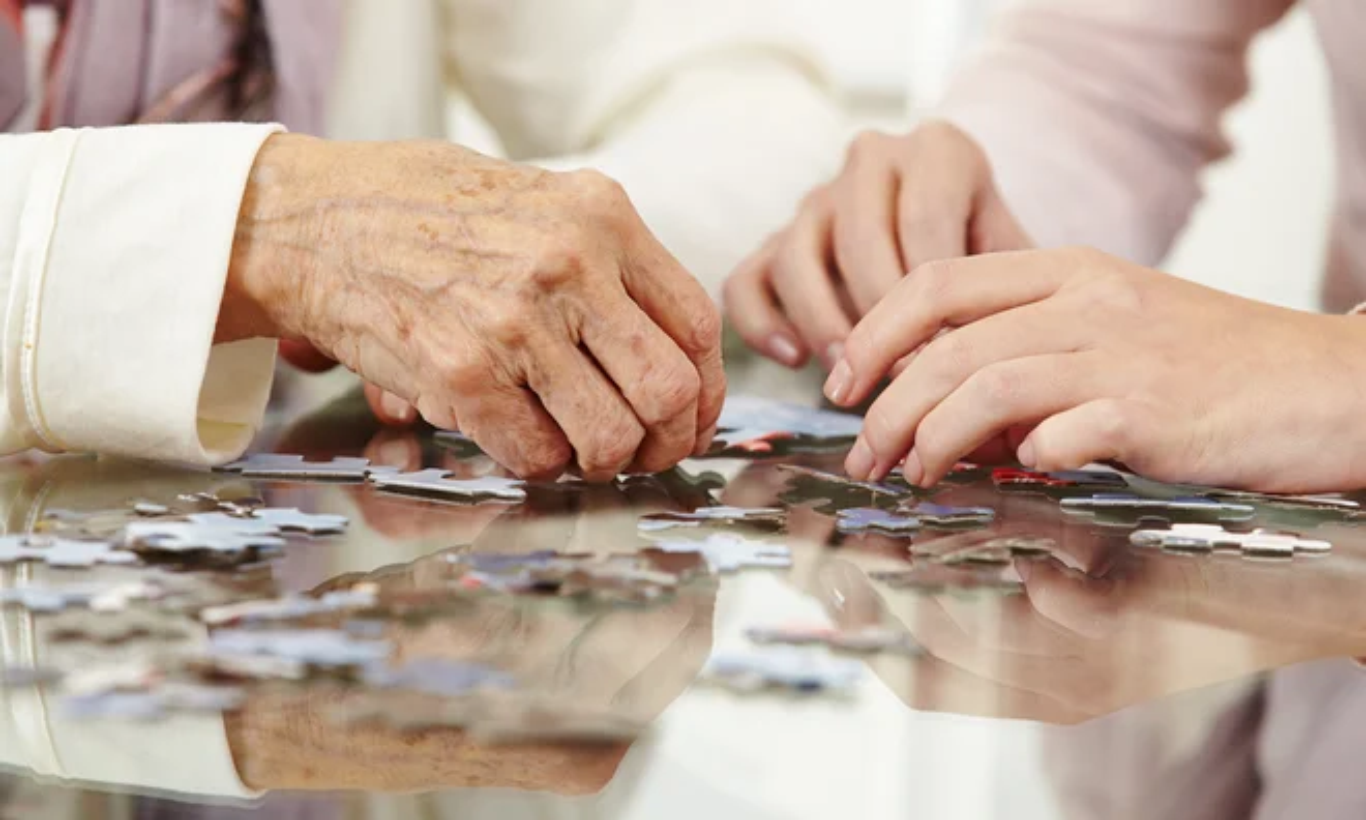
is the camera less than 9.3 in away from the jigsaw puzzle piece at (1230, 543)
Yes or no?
No
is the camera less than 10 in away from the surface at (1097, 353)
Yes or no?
No
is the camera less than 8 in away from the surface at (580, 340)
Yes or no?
No
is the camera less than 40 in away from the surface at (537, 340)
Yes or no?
Yes
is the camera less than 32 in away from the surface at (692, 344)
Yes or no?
Yes
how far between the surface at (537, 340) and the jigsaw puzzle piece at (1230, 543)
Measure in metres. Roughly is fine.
0.16
